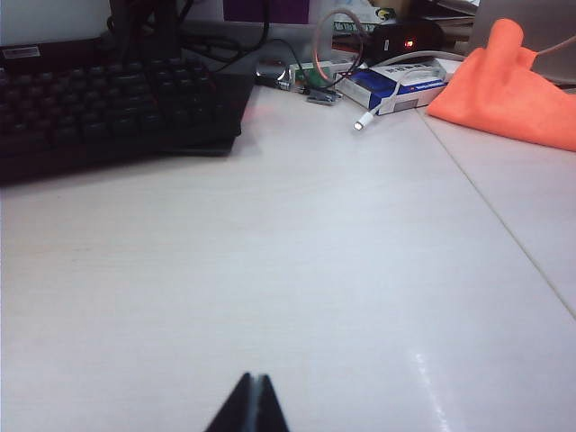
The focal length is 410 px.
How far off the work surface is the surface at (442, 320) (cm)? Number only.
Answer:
0.0
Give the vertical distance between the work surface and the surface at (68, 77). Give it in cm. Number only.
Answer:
5.6
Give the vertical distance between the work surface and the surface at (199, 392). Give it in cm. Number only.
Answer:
0.0
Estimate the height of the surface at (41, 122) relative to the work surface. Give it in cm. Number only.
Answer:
4.6
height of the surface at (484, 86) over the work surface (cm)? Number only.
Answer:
4.0
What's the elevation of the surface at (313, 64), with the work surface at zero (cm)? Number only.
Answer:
3.5
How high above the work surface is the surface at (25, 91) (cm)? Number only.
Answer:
5.3
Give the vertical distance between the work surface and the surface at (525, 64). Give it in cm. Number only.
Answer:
4.9
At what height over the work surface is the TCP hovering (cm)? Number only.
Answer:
12.0
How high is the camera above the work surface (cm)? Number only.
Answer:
20.9
